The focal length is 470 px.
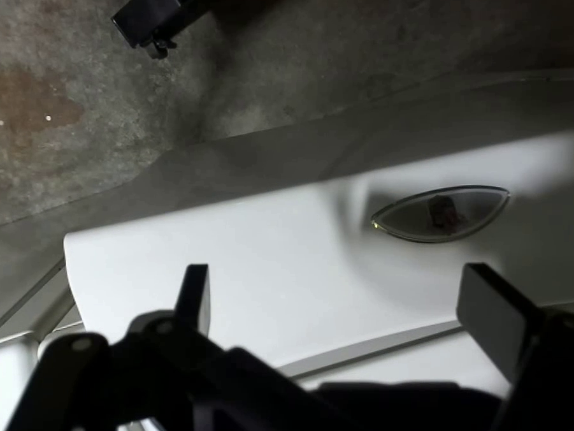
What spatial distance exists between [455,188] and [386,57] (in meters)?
0.902

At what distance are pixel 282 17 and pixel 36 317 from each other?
0.927 m

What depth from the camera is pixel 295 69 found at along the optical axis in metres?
1.153

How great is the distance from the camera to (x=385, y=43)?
3.766 feet

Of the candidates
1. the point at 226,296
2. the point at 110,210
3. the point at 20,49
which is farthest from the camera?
the point at 20,49

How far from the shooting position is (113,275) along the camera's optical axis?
340mm

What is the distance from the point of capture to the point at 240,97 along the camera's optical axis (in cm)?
116.4

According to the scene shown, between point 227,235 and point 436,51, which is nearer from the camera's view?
point 227,235

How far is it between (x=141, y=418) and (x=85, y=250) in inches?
10.19

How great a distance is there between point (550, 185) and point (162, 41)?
938 millimetres

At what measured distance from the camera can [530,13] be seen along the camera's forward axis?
114.7cm

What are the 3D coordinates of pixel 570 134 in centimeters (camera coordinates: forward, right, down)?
(34.3, 19.5, -5.6)

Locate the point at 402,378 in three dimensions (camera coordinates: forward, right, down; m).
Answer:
(0.363, 0.087, 0.125)

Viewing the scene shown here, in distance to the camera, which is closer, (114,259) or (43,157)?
(114,259)

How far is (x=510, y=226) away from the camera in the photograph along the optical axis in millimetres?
340

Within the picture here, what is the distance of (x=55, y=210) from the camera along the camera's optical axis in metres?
1.180

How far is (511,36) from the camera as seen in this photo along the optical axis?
1.159 meters

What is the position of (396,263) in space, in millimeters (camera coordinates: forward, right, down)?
(336, 77, 34)

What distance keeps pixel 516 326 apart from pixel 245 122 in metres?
1.094

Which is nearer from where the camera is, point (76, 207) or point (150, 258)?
point (150, 258)

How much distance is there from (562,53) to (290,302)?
1.152 metres

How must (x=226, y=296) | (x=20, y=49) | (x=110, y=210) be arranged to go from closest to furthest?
(x=226, y=296) < (x=110, y=210) < (x=20, y=49)

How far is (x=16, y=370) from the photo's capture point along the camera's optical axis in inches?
14.62
